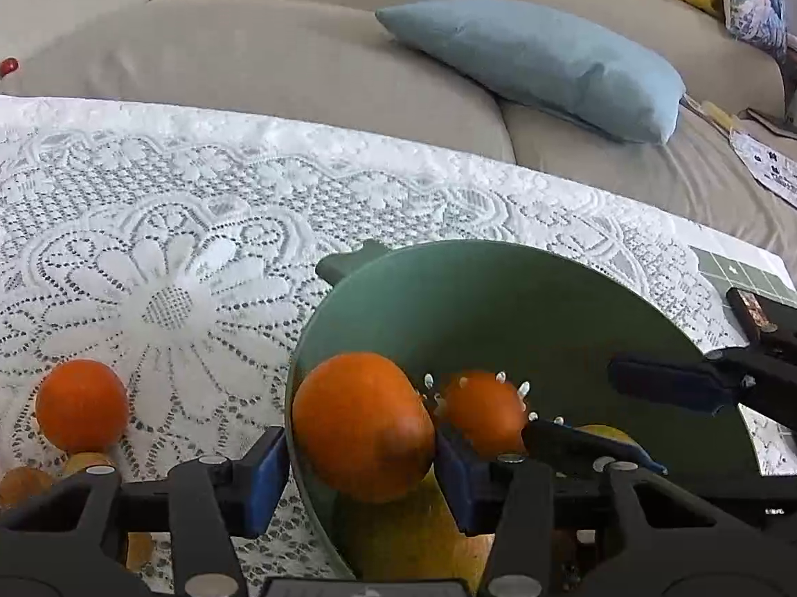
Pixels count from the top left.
Edge to edge, how wide is the large orange at (363,428)?
[A] 0.036 m
[B] 0.061 m

[A]

Estimate the true distance between the large orange at (363,428) and the smaller orange at (83,397).
[A] 0.041 m
[B] 0.090 m
[C] 0.061 m
[D] 0.132 m

[D]

